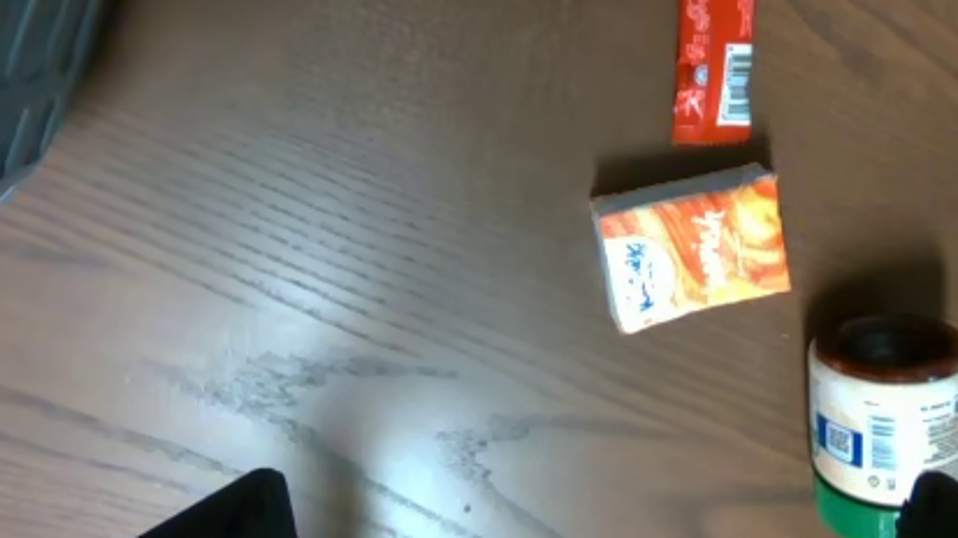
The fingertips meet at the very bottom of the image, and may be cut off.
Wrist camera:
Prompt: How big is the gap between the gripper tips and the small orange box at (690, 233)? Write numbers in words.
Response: Twenty-one centimetres

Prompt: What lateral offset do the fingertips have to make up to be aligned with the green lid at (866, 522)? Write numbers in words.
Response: Right by twelve centimetres

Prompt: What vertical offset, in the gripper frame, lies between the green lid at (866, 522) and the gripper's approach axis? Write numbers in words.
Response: Down by seventeen centimetres

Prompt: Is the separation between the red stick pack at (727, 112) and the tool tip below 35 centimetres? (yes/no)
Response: Yes

